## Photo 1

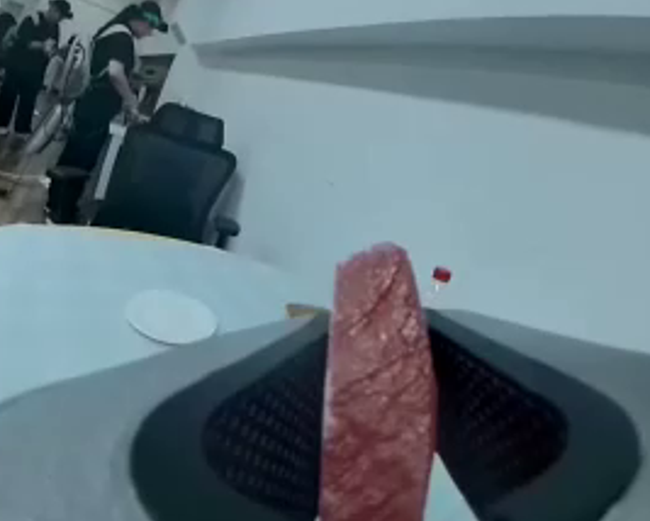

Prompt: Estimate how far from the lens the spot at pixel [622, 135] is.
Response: 535 millimetres.

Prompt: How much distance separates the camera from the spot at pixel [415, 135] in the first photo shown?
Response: 949 millimetres.

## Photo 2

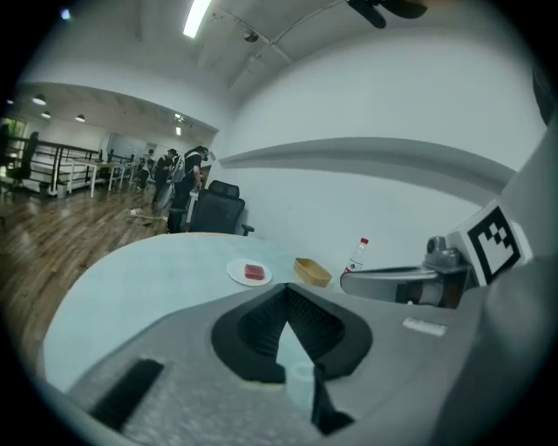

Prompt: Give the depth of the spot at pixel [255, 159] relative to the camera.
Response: 1645 millimetres.

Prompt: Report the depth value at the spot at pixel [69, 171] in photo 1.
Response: 1082 millimetres.

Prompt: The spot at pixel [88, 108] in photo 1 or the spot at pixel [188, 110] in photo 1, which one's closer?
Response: The spot at pixel [188, 110] in photo 1.

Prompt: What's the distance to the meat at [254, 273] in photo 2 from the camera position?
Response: 403 millimetres.

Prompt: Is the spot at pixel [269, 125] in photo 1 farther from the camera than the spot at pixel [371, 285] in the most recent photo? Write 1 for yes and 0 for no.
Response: 1

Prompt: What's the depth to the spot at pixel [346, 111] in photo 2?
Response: 636 millimetres.

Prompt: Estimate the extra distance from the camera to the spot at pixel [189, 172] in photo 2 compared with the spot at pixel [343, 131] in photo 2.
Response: 998 millimetres.

